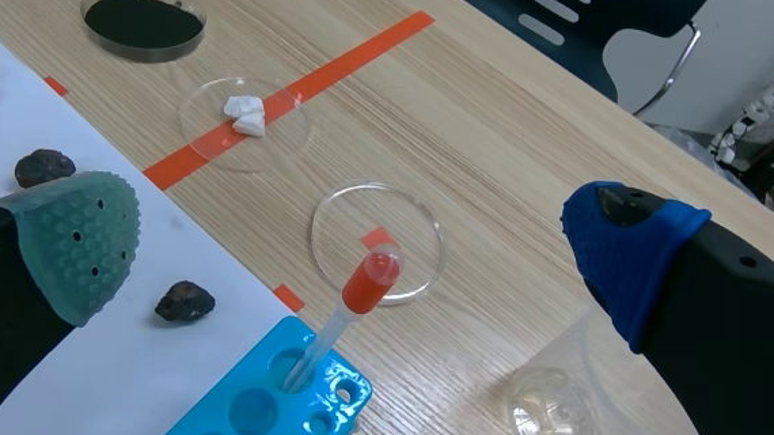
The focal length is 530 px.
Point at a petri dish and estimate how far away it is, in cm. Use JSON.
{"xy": [359, 215], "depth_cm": 36.4}
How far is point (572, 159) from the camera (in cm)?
46.6
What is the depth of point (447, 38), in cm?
52.1
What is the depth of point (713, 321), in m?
0.078
